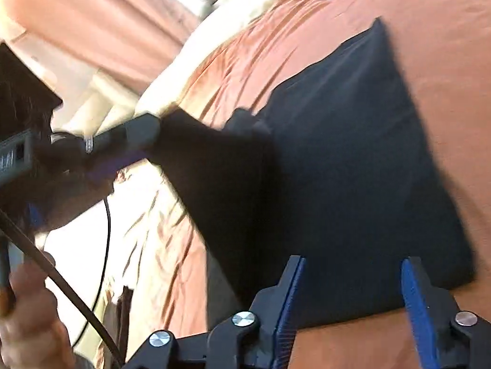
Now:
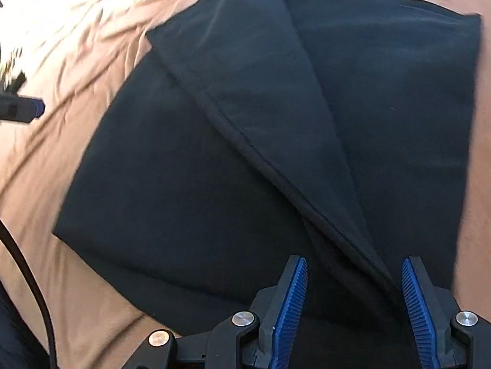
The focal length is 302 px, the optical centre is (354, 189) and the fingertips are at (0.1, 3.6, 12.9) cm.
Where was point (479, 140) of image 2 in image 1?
[417, 88]
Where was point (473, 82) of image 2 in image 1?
[394, 61]
